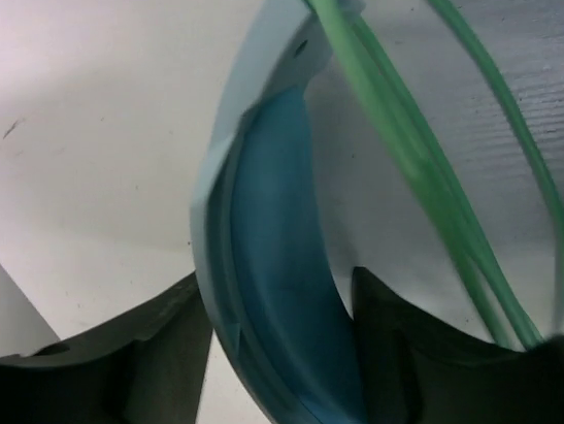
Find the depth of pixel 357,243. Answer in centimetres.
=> Pixel 357,243 sits about 14.6 cm away.
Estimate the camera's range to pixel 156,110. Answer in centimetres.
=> Looks like 13.4 cm.
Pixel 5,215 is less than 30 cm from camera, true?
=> yes
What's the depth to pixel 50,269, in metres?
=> Roughly 0.195 m.
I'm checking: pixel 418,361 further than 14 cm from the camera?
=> no
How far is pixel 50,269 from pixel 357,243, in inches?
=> My estimate is 5.8 in.
